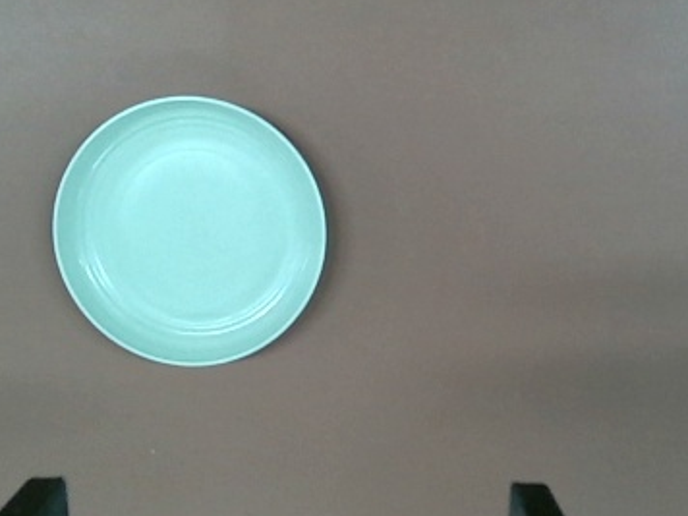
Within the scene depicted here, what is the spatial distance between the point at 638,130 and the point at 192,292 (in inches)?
14.11

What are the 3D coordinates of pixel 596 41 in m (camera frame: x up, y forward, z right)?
(0.160, 0.544, 0.186)

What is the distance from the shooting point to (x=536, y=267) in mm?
576

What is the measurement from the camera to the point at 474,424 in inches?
23.57

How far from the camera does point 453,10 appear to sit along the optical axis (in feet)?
1.771

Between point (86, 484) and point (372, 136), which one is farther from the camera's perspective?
point (86, 484)

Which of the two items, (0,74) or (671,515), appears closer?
(0,74)

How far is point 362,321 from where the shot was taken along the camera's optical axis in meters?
0.583

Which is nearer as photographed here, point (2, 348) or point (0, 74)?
point (0, 74)

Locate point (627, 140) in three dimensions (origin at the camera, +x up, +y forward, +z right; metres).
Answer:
(0.089, 0.558, 0.213)

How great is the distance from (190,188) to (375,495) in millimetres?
286

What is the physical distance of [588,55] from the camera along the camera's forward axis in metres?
0.546

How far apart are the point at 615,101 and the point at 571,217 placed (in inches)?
3.63

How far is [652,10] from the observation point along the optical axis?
0.540 meters

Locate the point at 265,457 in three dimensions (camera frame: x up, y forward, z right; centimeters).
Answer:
(-15.8, 60.4, -6.3)

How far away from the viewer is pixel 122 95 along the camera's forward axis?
0.551 meters

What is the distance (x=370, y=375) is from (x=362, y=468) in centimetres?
7.8

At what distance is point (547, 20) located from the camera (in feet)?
1.775

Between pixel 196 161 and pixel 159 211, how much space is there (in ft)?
0.156

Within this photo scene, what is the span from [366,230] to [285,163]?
8.2 centimetres

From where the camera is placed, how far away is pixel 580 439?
1.973 feet
